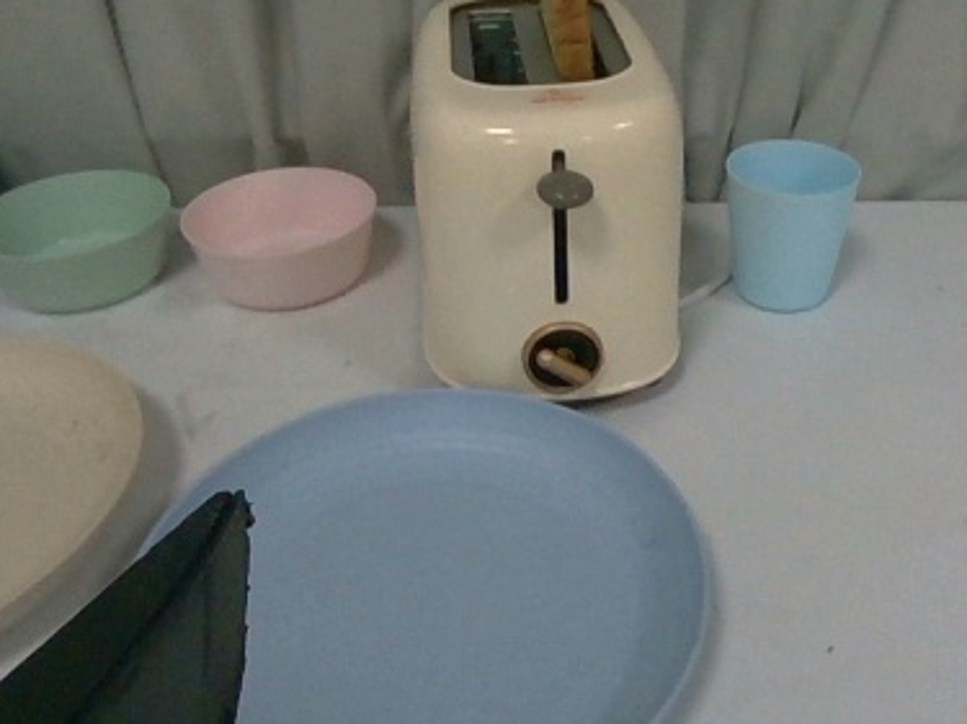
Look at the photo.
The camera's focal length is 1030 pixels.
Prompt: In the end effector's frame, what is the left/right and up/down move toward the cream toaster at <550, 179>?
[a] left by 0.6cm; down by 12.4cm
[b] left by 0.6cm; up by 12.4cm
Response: a

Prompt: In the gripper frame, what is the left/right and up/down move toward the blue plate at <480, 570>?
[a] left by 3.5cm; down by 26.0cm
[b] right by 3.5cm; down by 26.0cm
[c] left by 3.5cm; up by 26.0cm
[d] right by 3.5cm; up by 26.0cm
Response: a

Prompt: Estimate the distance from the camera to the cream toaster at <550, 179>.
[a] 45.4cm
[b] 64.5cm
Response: a

